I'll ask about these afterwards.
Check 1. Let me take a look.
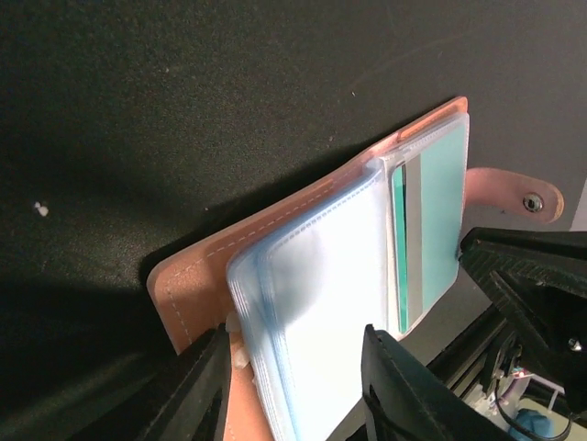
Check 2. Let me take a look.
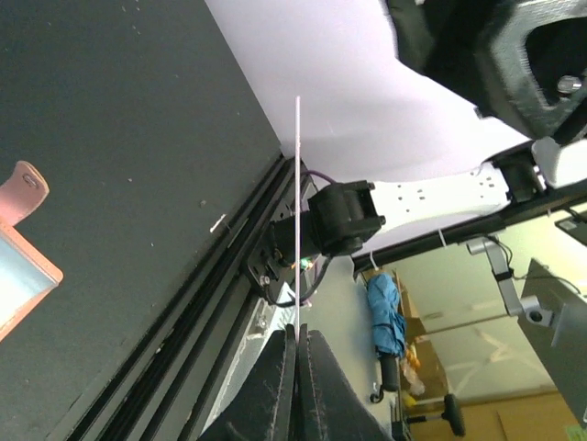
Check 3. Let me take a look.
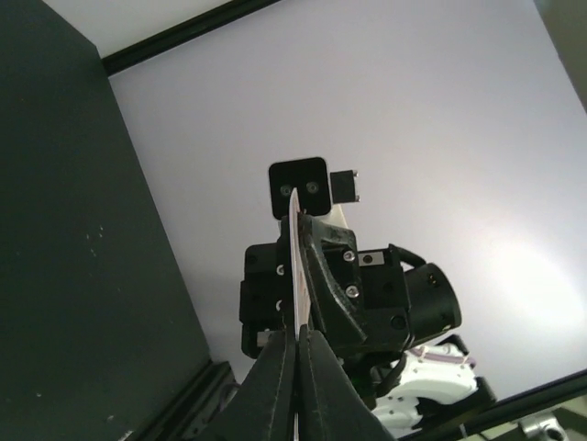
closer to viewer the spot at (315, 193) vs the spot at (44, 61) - The spot at (315, 193)
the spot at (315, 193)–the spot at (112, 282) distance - 386 mm
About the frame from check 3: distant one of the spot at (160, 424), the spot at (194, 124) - The spot at (194, 124)
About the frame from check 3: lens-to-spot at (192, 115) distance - 820 mm
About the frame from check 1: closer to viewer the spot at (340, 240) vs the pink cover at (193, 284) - The pink cover at (193, 284)
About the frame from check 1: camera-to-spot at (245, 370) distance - 98 mm
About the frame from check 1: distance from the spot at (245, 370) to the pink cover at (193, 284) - 32 mm
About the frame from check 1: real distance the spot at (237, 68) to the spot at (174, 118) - 19 mm
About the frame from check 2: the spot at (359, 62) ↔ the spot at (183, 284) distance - 535 mm
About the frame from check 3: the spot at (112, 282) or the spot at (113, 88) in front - The spot at (112, 282)
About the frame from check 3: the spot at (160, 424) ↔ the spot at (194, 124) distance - 601 mm
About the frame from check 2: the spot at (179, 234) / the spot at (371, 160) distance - 505 mm
